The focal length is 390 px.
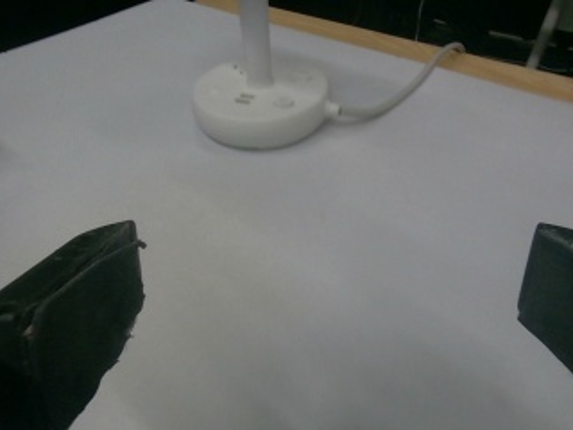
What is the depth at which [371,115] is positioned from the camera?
33.6 centimetres

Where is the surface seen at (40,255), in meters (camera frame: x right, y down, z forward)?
(-0.154, 0.025, 0.244)

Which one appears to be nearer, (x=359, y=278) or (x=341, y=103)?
(x=359, y=278)

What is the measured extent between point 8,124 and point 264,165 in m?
0.25

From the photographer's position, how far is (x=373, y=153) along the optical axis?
0.31 m

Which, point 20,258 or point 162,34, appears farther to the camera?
point 162,34

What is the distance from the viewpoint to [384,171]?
0.29 meters

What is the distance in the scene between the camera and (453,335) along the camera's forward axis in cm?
19.6

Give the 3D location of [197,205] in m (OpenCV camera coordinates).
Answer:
(-0.061, -0.007, 0.271)

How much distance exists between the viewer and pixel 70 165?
12.17 inches

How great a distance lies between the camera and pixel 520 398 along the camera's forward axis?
0.570ft

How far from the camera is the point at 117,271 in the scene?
0.252 ft

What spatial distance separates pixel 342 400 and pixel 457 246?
0.12 m

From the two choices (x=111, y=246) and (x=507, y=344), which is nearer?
(x=111, y=246)

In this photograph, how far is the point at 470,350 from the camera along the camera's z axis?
190 mm

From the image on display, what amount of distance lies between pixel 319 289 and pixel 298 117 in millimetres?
140

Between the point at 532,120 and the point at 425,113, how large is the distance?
0.09 meters
